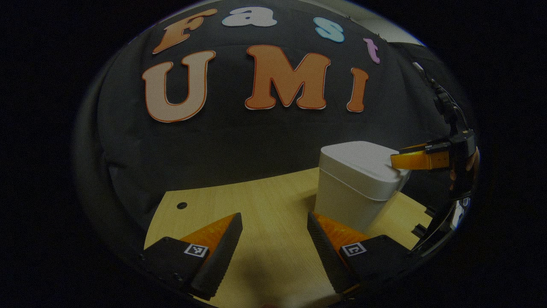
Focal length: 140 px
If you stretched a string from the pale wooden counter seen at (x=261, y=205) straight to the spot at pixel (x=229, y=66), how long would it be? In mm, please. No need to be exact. The straight-line distance between the pale wooden counter seen at (x=261, y=205) and the spot at pixel (x=229, y=66) is 612 mm.
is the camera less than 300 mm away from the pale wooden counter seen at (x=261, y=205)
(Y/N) N
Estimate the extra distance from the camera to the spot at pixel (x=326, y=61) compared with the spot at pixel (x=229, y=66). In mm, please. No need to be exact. The spot at pixel (x=326, y=61) is farther from the camera than the spot at pixel (x=229, y=66) by 96 mm.
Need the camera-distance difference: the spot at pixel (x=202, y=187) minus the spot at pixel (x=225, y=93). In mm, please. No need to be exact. The depth of the spot at pixel (x=202, y=187) exceeds that of the spot at pixel (x=225, y=93) by 169 mm.
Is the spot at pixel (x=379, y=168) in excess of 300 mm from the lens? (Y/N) N
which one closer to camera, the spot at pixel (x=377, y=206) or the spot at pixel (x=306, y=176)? Of the two, the spot at pixel (x=377, y=206) and the spot at pixel (x=306, y=176), the one nearest the camera is the spot at pixel (x=377, y=206).
